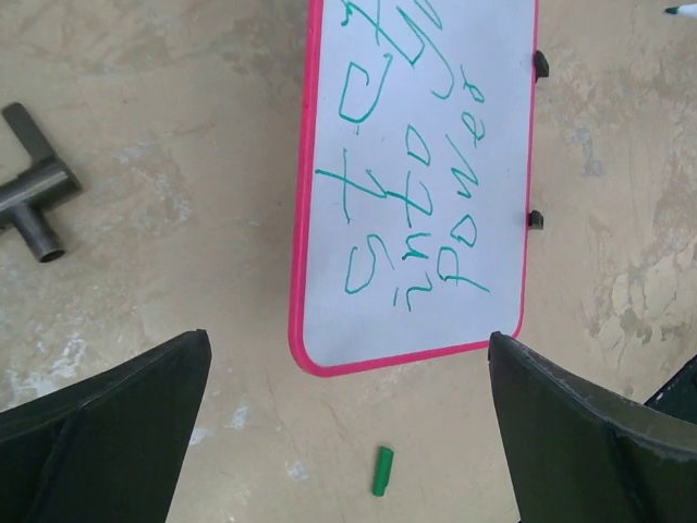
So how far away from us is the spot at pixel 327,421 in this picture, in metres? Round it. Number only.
0.41
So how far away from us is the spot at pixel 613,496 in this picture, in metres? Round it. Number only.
0.07
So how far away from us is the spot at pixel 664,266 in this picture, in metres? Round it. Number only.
0.50
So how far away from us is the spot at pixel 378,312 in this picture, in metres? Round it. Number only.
0.28
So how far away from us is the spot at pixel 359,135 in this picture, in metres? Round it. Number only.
0.26
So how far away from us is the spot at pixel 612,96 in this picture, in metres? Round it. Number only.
0.49
